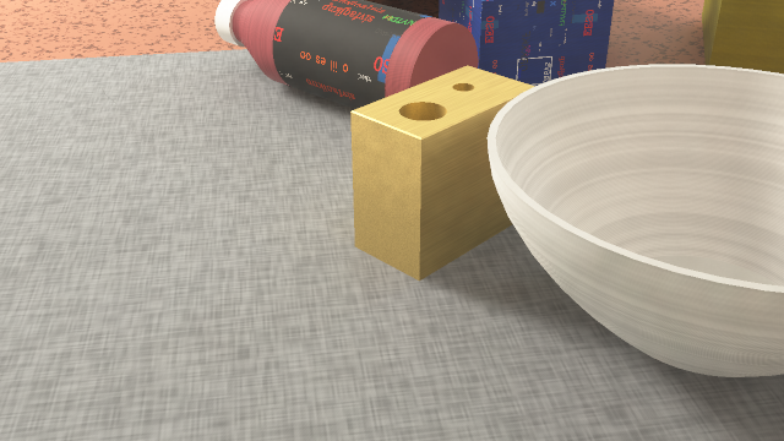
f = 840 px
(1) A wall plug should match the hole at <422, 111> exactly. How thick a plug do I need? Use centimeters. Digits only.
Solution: 2
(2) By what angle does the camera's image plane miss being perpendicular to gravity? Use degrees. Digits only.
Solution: 60
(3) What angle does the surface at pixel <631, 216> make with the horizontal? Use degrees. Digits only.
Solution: 46
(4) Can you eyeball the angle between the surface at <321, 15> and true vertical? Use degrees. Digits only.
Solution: 56
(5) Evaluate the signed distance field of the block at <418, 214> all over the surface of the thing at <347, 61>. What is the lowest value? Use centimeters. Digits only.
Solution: 5
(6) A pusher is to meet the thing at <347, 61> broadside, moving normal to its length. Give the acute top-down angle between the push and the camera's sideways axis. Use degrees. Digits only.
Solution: 49
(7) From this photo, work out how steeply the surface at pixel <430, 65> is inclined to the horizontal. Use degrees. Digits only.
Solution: 90
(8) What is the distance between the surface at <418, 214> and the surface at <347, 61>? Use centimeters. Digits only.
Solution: 14
